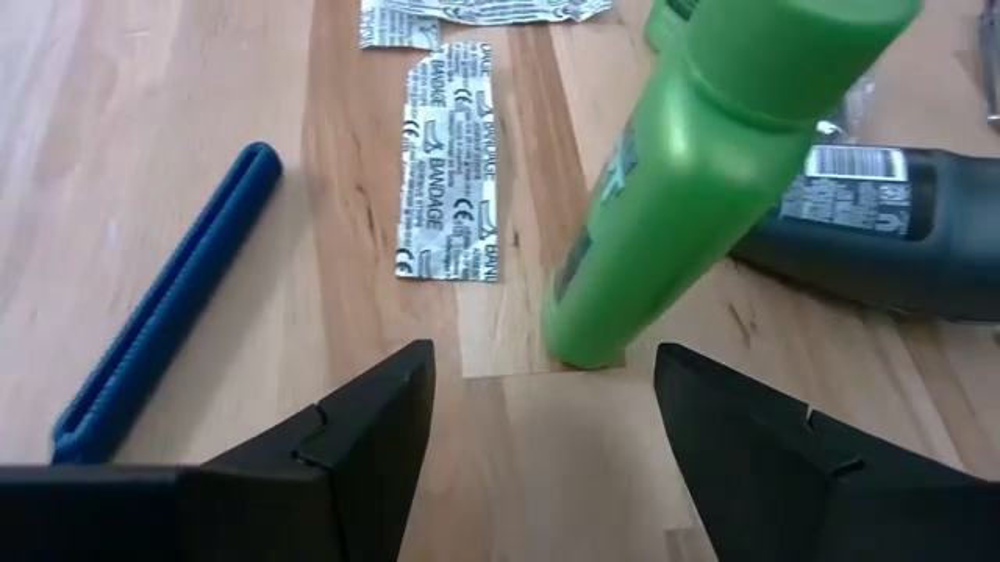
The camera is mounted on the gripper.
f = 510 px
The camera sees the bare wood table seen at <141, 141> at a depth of 15.0 cm.
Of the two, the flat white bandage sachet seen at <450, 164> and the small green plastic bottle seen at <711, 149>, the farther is the flat white bandage sachet.
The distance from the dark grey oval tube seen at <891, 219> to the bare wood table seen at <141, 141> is 21.2 cm.
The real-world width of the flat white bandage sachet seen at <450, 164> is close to 2.9 cm.
